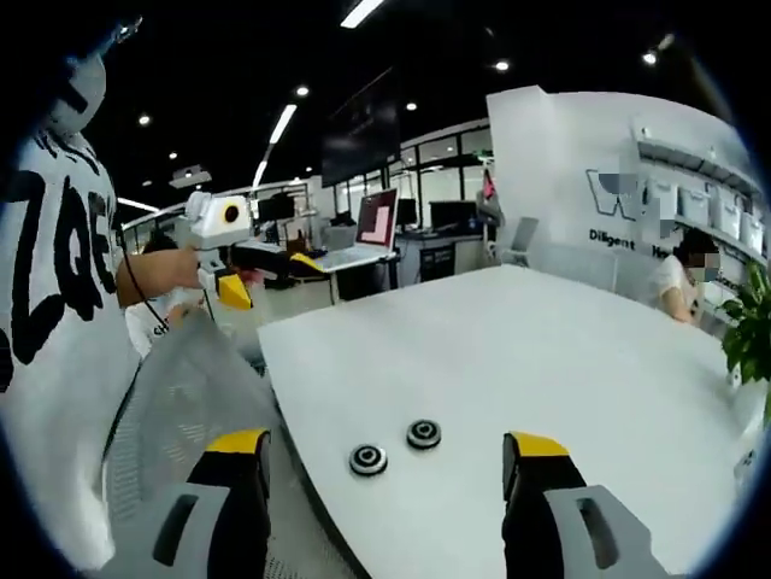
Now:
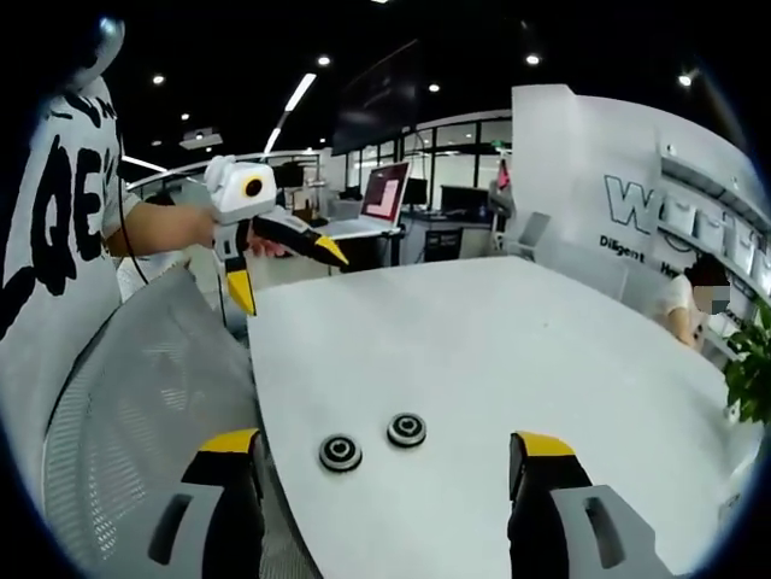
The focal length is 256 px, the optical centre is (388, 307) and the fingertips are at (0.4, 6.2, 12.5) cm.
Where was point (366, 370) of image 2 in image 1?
[380, 386]
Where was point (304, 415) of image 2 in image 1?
[329, 427]
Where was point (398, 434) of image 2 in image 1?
[416, 438]
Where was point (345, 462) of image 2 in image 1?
[373, 467]
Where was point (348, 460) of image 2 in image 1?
[376, 465]
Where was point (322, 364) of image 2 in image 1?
[339, 384]
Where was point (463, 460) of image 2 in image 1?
[477, 455]
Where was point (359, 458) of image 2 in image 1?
[385, 463]
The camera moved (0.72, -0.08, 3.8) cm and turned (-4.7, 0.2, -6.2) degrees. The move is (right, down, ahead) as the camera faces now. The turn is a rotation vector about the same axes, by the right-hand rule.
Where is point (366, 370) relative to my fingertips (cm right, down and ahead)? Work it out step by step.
Match in image 1: (380, 386)
Lens distortion: small
Without the rotation = (380, 386) rotated by (4.7, -0.2, 6.2) degrees = (372, 362)
Shift in y = 362 - 370 = -8 px, too small to triangulate
Depth by eye ≈ 35.9 cm
Right of the camera ≈ -3.1 cm
Down from the camera ≈ 9.1 cm
Offset = (right, down, depth) - fingertips = (-3.1, 9.1, 35.9) - (0.4, 6.2, 12.5) = (-3.5, 2.9, 23.4) cm
Between the fingers? no
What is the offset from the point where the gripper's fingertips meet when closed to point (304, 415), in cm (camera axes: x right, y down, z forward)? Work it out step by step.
Match in image 1: (329, 427)
Lens distortion: too large to triangulate
Depth by eye ≈ 27.8 cm
Right of the camera ≈ -10.2 cm
Down from the camera ≈ 13.1 cm
Offset = (right, down, depth) - fingertips = (-10.2, 13.1, 27.8) - (0.4, 6.2, 12.5) = (-10.6, 6.9, 15.3) cm
Between the fingers? no
